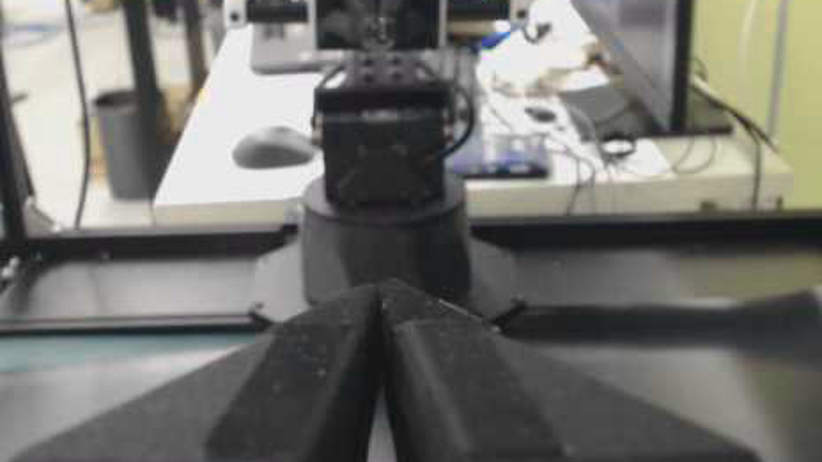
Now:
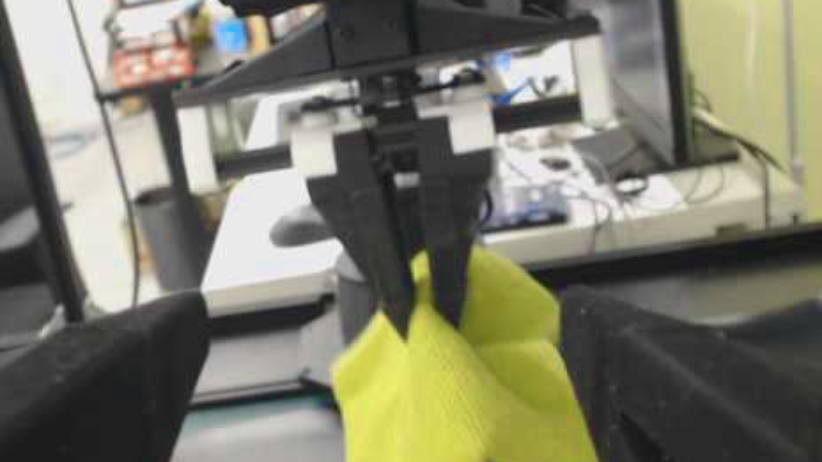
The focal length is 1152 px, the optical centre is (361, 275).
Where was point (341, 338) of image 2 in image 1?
[300, 275]
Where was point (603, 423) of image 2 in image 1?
on the gripper
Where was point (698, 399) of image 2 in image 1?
on the gripper
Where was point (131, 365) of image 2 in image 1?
on the gripper
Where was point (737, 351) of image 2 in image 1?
on the gripper
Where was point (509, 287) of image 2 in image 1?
moved
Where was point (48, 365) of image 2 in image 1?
on the gripper
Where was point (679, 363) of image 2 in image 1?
on the gripper
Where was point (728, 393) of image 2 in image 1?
on the gripper
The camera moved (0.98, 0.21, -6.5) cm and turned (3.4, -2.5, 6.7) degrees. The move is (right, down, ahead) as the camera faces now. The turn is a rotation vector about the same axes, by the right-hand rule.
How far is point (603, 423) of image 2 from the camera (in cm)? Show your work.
Same point in image 1: it moves with the camera, so can't triangulate
Estimated depth ≈ 14.0 cm
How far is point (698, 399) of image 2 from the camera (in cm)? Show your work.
Same point in image 1: it moves with the camera, so can't triangulate
Estimated depth ≈ 10.6 cm
